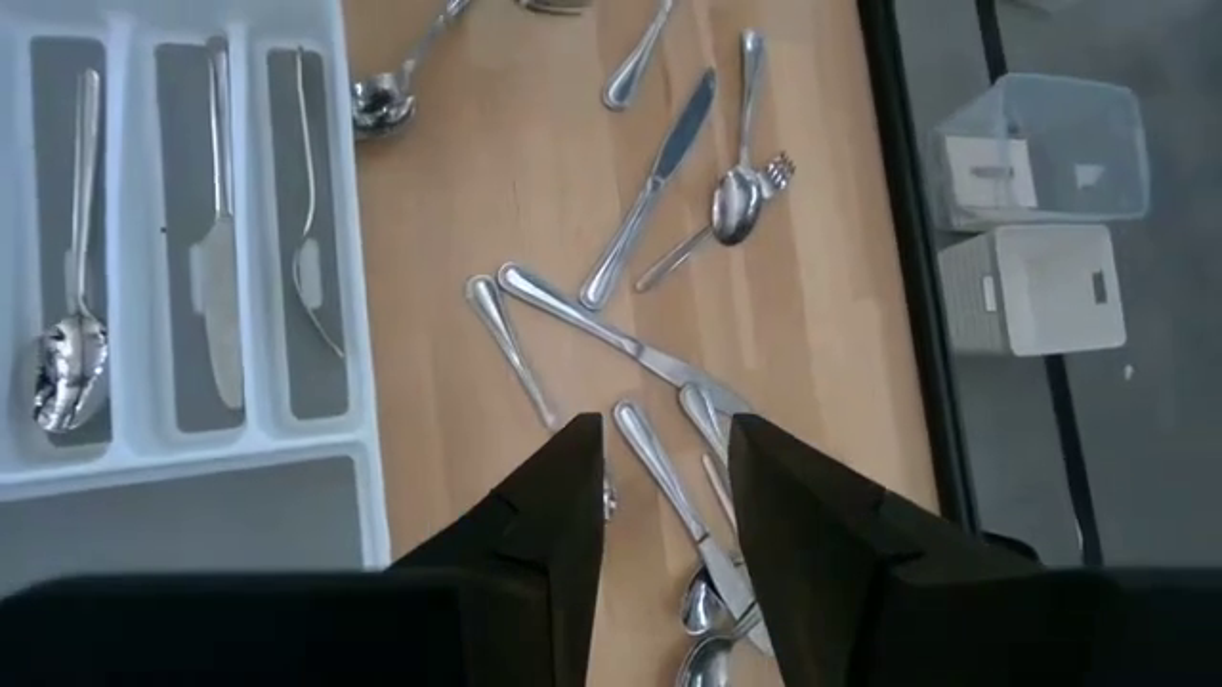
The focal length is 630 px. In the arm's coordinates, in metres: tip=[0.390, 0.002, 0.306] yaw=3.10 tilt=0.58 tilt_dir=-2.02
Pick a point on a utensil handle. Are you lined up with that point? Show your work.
Utensil handle: pixel (634, 426)
Where the gripper would land: (503, 449)
Gap right in the image ~ 0.089 m
Gap up in the image ~ 0.016 m
Image right, in the arm's axes = (cos(yaw), sin(yaw)) = (cos(3.10), sin(3.10)) = (-0.999, 0.042)
Image up, in the arm's axes = (-sin(yaw), cos(yaw)) = (-0.042, -0.999)
Move = gap right * image right + gap up * image up = 0.089 * (-0.999, 0.042) + 0.016 * (-0.042, -0.999) = (-0.090, -0.012) m
Goal = tip + move = (0.390, 0.002) + (-0.090, -0.012) = (0.300, -0.010) m
Distance to move = sqrt((-0.090)**2 + (-0.012)**2) = 0.091 m
Lined up (within 0.02 m)? 0.091 >= 0.02, so no
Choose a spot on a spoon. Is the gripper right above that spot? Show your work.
Spoon: pixel (73, 344)
Where the gripper would land: (503, 449)
Gap right in the image ~ -0.228 m
Gap up in the image ~ 0.055 m
Image right, in the arm's axes = (cos(yaw), sin(yaw)) = (cos(3.10), sin(3.10)) = (-0.999, 0.042)
Image up, in the arm's axes = (-sin(yaw), cos(yaw)) = (-0.042, -0.999)
Move = gap right * image right + gap up * image up = -0.228 * (-0.999, 0.042) + 0.055 * (-0.042, -0.999) = (0.225, -0.065) m
Goal = tip + move = (0.390, 0.002) + (0.225, -0.065) = (0.615, -0.063) m
Distance to move = sqrt(0.225**2 + (-0.065)**2) = 0.234 m
Lined up (within 0.02 m)? 0.234 >= 0.02, so no
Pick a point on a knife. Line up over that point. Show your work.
Knife: pixel (613, 260)
Where the gripper would land: (503, 449)
Gap right in the image ~ 0.074 m
Gap up in the image ~ 0.132 m
Image right, in the arm's axes = (cos(yaw), sin(yaw)) = (cos(3.10), sin(3.10)) = (-0.999, 0.042)
Image up, in the arm's axes = (-sin(yaw), cos(yaw)) = (-0.042, -0.999)
Move = gap right * image right + gap up * image up = 0.074 * (-0.999, 0.042) + 0.132 * (-0.042, -0.999) = (-0.079, -0.129) m
Goal = tip + move = (0.390, 0.002) + (-0.079, -0.129) = (0.311, -0.127) m
Distance to move = sqrt((-0.079)**2 + (-0.129)**2) = 0.151 m
Already lined up (within 0.02 m)? 0.151 >= 0.02, so no
